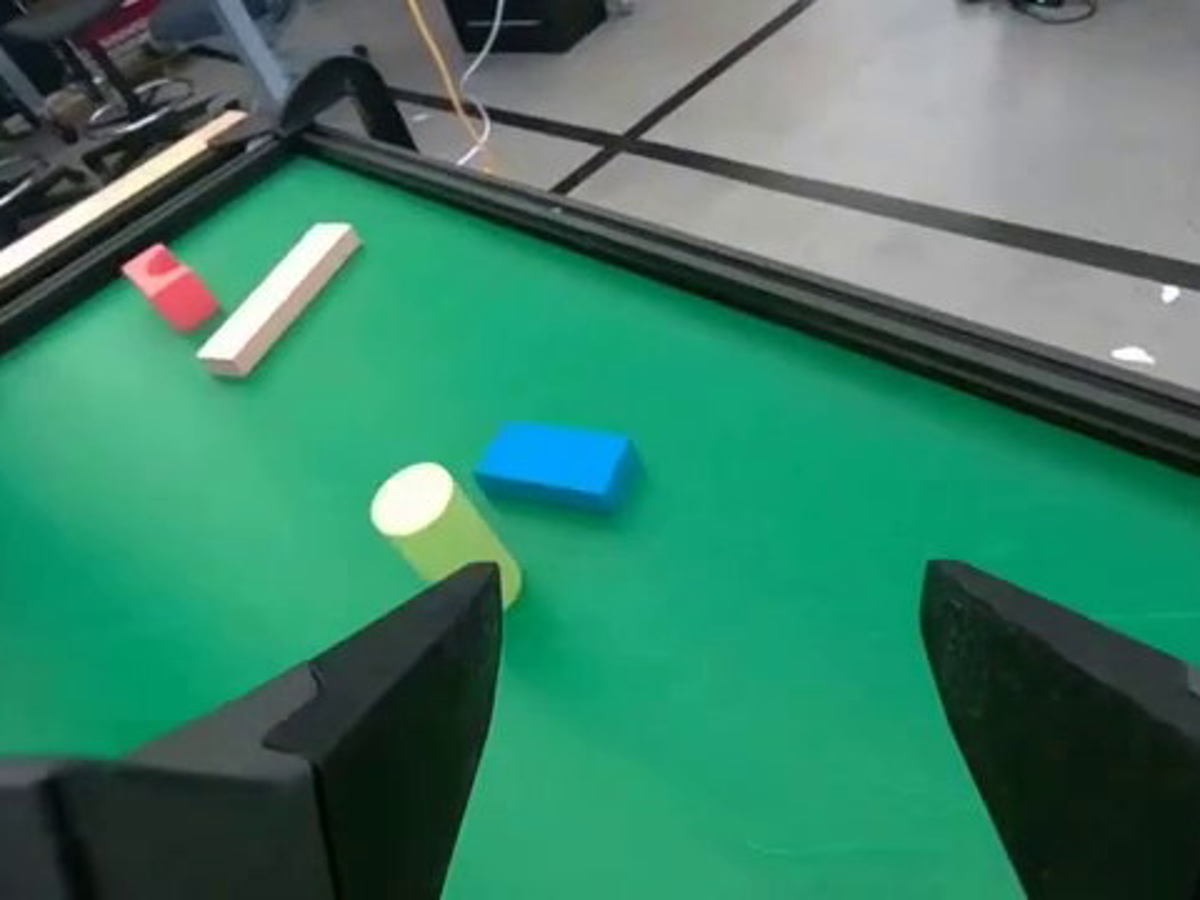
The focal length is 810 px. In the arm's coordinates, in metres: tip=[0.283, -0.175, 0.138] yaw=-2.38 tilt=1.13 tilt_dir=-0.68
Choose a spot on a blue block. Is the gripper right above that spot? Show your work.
Blue block: pixel (556, 463)
Where the gripper would land: (817, 885)
Offset right in the image: about -0.076 m
Offset up in the image: about 0.153 m
Image right, in the arm's axes = (cos(yaw), sin(yaw)) = (cos(-2.38), sin(-2.38)) = (-0.724, -0.690)
Image up, in the arm's axes = (-sin(yaw), cos(yaw)) = (0.690, -0.724)
Move = offset right * image right + offset up * image up = -0.076 * (-0.724, -0.690) + 0.153 * (0.690, -0.724) = (0.161, -0.058) m
New position = tip + move = (0.283, -0.175) + (0.161, -0.058) = (0.444, -0.233) m
Length of the move = sqrt(0.161^2 + (-0.058)^2) = 0.171 m
Lined up (within 0.02 m)? 0.171 >= 0.02, so no
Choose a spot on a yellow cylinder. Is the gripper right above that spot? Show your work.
Yellow cylinder: pixel (438, 528)
Where the gripper would land: (817, 885)
Offset right in the image: about -0.098 m
Offset up in the image: about 0.097 m
Image right, in the arm's axes = (cos(yaw), sin(yaw)) = (cos(-2.38), sin(-2.38)) = (-0.724, -0.690)
Image up, in the arm's axes = (-sin(yaw), cos(yaw)) = (0.690, -0.724)
Move = offset right * image right + offset up * image up = -0.098 * (-0.724, -0.690) + 0.097 * (0.690, -0.724) = (0.138, -0.003) m
New position = tip + move = (0.283, -0.175) + (0.138, -0.003) = (0.421, -0.178) m
Length of the move = sqrt(0.138^2 + (-0.003)^2) = 0.138 m
Lined up (within 0.02 m)? 0.138 >= 0.02, so no
